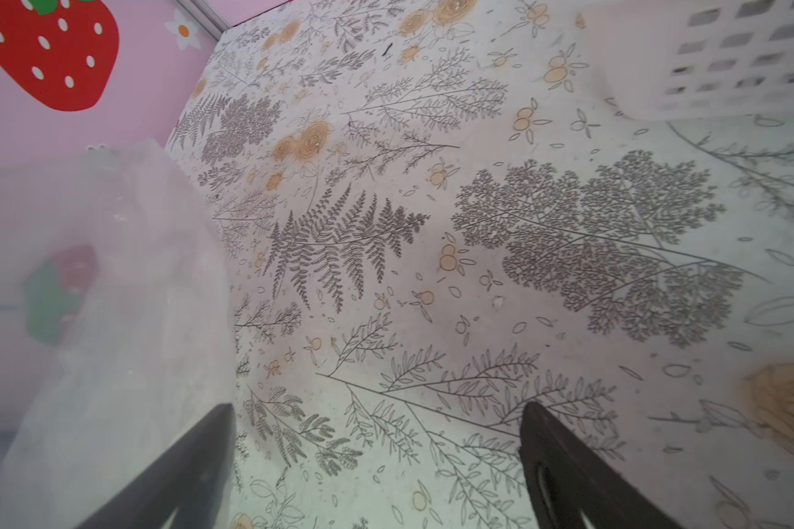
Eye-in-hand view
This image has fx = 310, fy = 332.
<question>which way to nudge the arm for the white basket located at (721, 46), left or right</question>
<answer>Right.</answer>
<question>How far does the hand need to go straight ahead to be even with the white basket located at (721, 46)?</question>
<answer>2.3 inches.</answer>
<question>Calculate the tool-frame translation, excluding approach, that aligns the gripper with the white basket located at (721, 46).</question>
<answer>4.6 inches to the right, then 3.8 inches up.</answer>
